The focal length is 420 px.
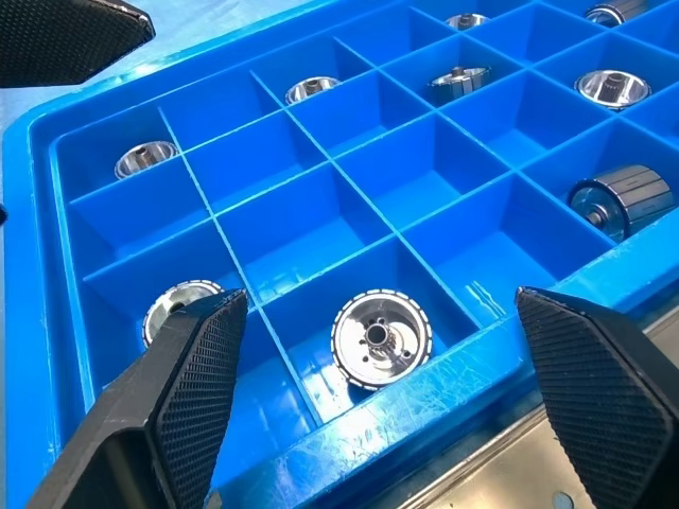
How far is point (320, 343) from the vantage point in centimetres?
17.1

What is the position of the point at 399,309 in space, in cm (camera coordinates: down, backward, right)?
(2.0, -15.1, 2.4)

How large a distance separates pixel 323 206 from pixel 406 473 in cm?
11.9

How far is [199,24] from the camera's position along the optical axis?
388 millimetres

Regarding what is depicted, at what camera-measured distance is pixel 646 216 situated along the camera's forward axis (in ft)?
0.496

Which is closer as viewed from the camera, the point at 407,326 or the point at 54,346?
the point at 54,346

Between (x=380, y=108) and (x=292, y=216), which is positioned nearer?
(x=292, y=216)

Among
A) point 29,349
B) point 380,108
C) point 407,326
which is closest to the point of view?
point 29,349

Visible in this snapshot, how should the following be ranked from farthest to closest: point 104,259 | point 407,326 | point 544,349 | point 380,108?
1. point 380,108
2. point 104,259
3. point 407,326
4. point 544,349

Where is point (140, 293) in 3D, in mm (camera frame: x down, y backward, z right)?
(16, -175, -81)

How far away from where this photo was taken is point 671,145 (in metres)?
0.163

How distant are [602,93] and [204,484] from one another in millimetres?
238

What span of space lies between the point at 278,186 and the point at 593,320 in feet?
0.434

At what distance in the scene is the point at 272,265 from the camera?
0.197 metres

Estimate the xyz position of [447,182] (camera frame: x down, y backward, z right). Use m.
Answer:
(-0.037, -0.214, 0.059)

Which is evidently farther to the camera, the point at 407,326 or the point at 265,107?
the point at 265,107

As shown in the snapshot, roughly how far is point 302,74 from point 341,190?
0.361 feet

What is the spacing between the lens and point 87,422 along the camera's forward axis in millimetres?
58

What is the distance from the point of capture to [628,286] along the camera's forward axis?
0.360 feet

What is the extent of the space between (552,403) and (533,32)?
248 millimetres

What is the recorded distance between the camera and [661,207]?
15.2cm

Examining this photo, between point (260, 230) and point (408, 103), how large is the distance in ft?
0.330

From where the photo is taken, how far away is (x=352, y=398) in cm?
15.8
